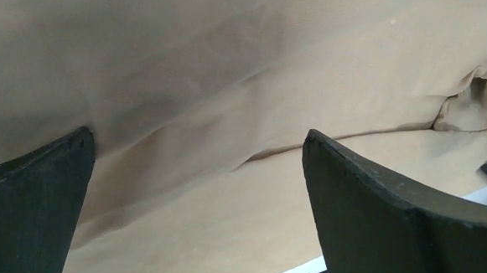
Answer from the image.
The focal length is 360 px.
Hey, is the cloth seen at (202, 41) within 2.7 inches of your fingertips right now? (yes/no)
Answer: yes
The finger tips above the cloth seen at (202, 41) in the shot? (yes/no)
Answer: no
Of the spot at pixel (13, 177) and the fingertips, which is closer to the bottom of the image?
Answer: the spot at pixel (13, 177)
